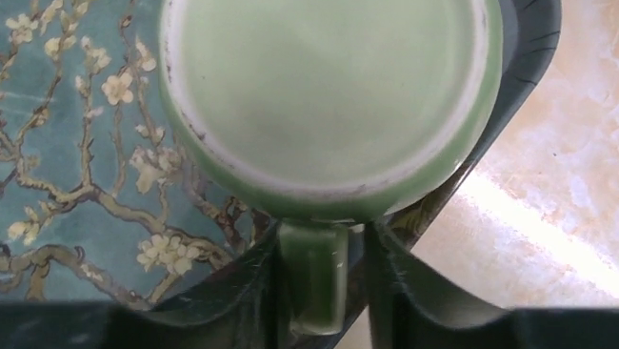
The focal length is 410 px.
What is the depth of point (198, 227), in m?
0.178
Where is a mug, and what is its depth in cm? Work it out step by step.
Location: (328, 60)
Edge pixels: (177, 135), (480, 135)
Size in the image = 480 - 177 = 303 px
True size: about 8.4 cm
Distance = focal length * true size / size in the image = 410 * 8.4 / 303 = 11.4 cm
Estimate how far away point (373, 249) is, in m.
0.111
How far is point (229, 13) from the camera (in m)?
0.114
